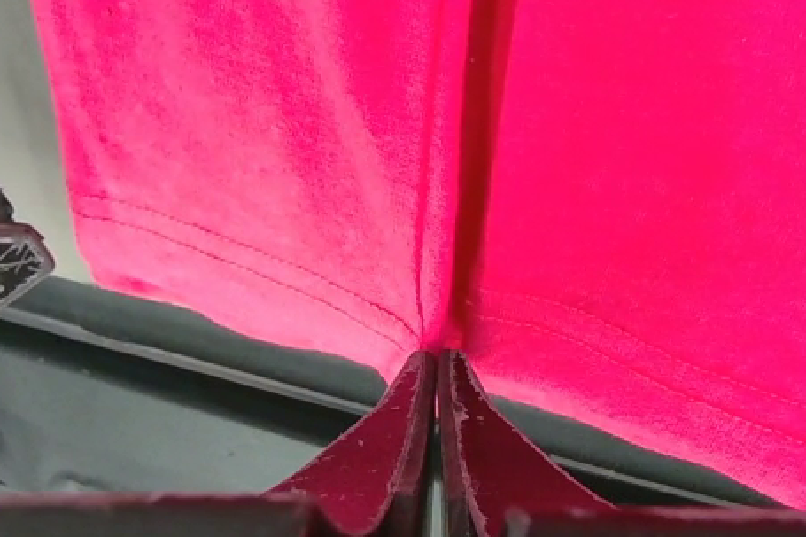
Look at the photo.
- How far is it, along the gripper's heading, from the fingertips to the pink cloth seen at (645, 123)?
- The remaining forward travel before the fingers are even with the pink cloth seen at (645, 123) is 0.5 in.
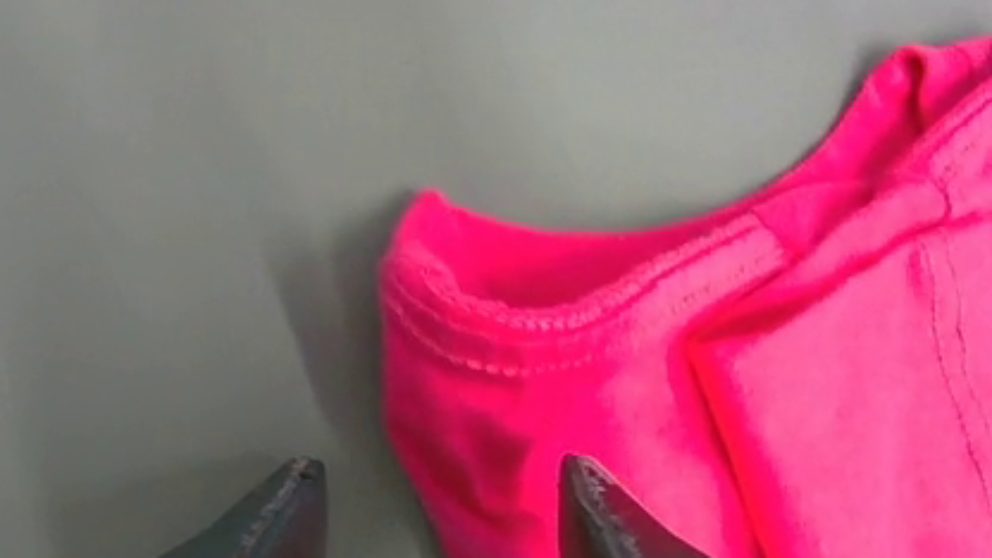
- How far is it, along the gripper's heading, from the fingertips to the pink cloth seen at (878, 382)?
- The remaining forward travel before the fingers are even with the pink cloth seen at (878, 382) is 1.6 in.
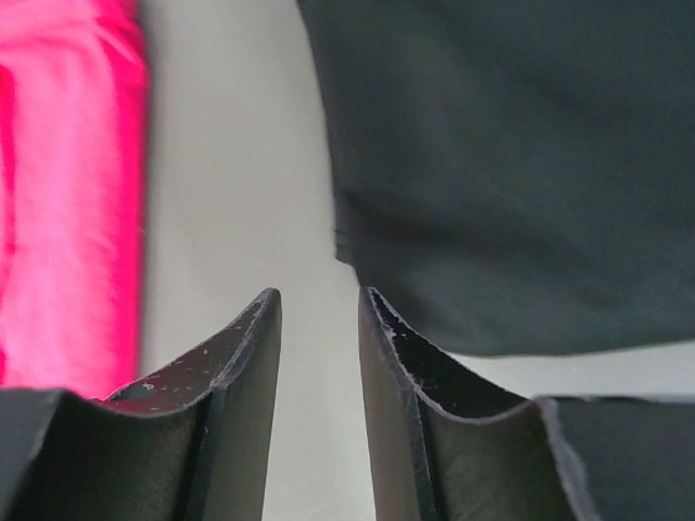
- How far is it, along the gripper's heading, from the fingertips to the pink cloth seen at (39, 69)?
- The remaining forward travel before the fingers are even with the pink cloth seen at (39, 69) is 3.9 in.
